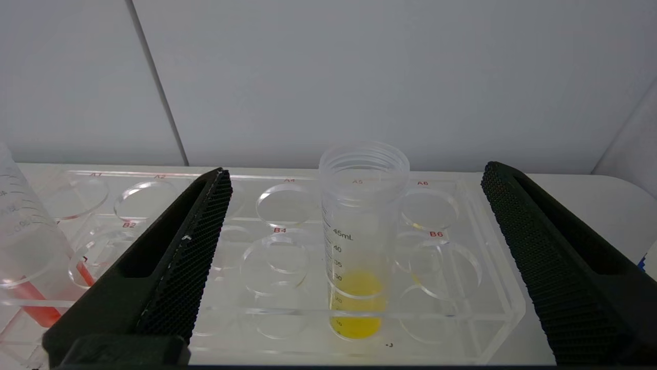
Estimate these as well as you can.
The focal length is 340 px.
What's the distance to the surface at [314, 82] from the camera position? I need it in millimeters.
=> 270 millimeters
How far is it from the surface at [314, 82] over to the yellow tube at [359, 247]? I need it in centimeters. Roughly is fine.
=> 19 centimeters
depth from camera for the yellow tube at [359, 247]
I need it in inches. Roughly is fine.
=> 5 inches
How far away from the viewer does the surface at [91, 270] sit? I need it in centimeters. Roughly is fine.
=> 21 centimeters
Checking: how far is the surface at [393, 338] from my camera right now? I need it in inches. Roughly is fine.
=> 7 inches
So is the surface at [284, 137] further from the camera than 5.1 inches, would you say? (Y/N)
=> Y
